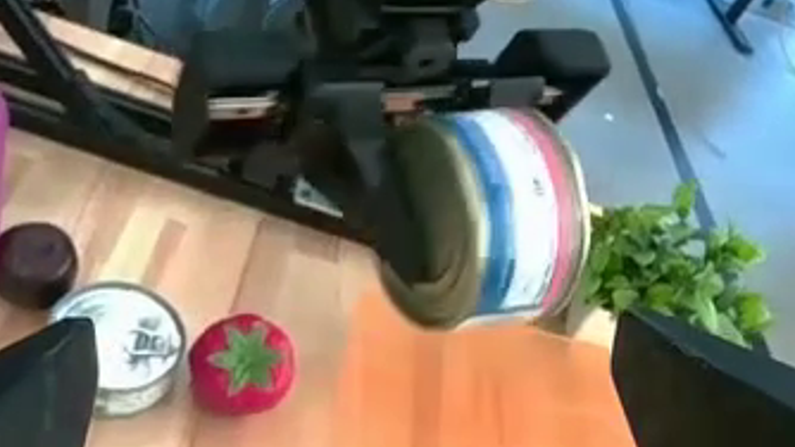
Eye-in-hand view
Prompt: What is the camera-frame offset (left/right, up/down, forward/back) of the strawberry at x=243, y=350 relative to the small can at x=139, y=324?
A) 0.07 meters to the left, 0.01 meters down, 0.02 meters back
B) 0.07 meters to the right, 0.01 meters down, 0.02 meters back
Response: B

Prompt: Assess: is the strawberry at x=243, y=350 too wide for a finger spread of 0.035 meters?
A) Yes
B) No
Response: A

